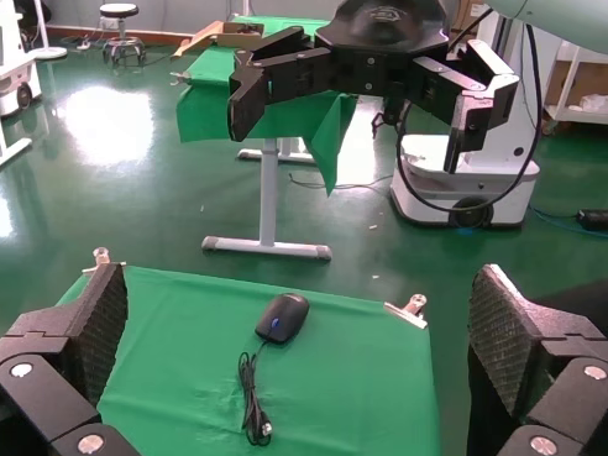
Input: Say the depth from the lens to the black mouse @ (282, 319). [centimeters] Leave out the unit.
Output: 79.4
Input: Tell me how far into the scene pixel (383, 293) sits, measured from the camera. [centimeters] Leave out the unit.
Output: 193.7
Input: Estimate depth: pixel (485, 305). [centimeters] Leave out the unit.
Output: 15.0
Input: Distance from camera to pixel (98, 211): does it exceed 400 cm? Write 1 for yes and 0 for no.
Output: 0
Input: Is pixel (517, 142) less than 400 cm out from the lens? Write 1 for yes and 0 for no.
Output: 1
